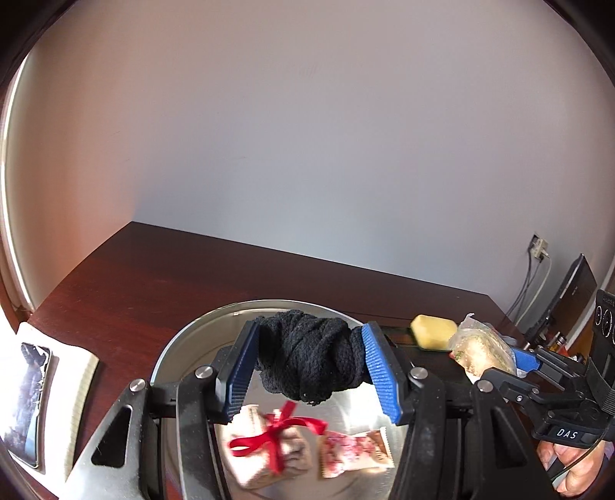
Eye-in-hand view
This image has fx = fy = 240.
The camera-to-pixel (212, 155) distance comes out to 38.6 centimetres.
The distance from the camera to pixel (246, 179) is 42.0 centimetres.
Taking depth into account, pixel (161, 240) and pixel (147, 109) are 27.8 centimetres apart.
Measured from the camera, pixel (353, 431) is 19.2 centimetres away.
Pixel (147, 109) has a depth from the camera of 30.9 centimetres.
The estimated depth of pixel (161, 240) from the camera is 40.3 centimetres.
